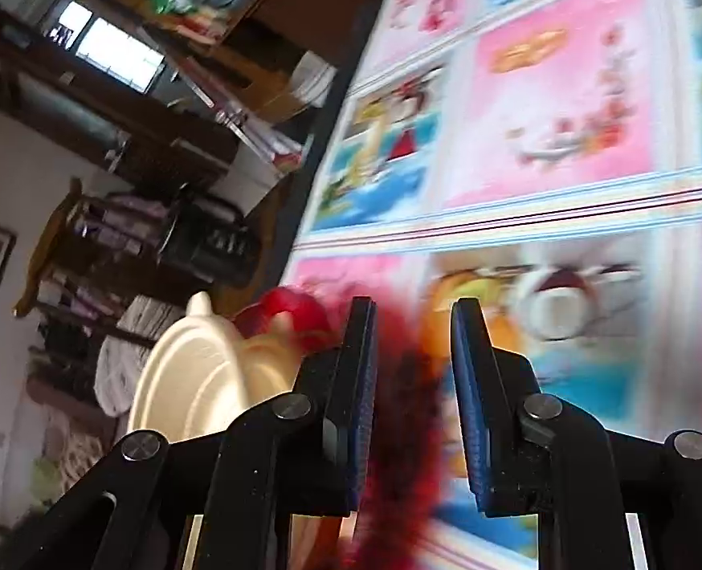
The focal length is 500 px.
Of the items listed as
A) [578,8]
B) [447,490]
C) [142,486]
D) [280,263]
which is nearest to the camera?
[142,486]

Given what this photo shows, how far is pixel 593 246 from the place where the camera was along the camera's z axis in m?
0.172

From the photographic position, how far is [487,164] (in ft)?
0.778

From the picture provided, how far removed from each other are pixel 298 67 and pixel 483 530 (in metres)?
2.095

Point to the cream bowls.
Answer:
[201,378]

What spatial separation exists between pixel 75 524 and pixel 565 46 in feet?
0.874

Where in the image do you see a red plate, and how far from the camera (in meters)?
[402,442], 0.221 meters

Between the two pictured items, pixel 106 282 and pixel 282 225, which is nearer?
pixel 282 225

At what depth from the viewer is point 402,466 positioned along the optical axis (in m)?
0.216

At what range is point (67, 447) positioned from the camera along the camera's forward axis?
3778 mm

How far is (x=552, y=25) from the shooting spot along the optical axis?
227 millimetres

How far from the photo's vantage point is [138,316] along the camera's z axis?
153.9cm

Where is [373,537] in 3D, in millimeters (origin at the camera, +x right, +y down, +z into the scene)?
(7, 120, 213)

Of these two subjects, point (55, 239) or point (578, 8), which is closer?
point (578, 8)

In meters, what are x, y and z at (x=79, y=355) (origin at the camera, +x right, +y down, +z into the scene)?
(-2.370, 0.703, 3.865)

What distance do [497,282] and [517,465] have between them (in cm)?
14.3

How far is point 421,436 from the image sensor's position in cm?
21.3

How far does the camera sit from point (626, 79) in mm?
177

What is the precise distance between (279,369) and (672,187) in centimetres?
17.3
